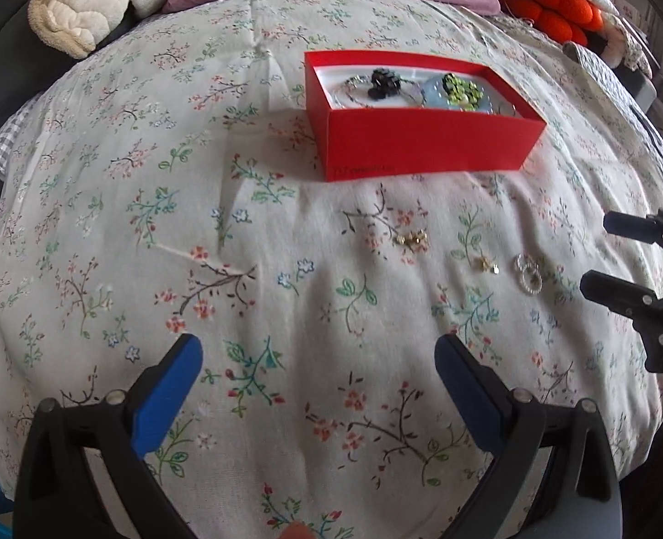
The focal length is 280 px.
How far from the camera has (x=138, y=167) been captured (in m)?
0.175

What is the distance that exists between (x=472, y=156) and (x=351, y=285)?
5.25 inches

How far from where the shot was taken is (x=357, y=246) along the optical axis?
15.8 cm

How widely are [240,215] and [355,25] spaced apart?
0.323 metres

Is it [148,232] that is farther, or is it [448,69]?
[448,69]

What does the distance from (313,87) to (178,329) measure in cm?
17.4

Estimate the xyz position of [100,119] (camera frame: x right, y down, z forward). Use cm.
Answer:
(-27.7, -18.0, 21.6)

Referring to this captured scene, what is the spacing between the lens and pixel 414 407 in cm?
12.1

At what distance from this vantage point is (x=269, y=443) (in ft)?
0.364

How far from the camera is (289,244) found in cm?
15.5

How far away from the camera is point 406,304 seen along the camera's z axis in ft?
0.482

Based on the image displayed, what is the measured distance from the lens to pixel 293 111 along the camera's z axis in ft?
0.681

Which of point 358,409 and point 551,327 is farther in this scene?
point 551,327

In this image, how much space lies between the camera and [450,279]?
15.6 cm

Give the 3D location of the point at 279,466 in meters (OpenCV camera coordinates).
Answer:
(-0.023, 0.091, 0.105)

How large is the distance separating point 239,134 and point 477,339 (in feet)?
0.697

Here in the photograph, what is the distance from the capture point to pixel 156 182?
169mm

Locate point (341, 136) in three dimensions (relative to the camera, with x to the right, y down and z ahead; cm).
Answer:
(0.6, -7.4, 14.6)

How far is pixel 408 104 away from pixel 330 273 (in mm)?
133

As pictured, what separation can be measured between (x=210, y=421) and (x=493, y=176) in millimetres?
250

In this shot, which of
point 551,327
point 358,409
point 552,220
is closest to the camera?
point 358,409

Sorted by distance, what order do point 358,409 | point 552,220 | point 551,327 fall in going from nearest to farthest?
point 358,409, point 551,327, point 552,220

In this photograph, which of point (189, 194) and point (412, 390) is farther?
point (189, 194)
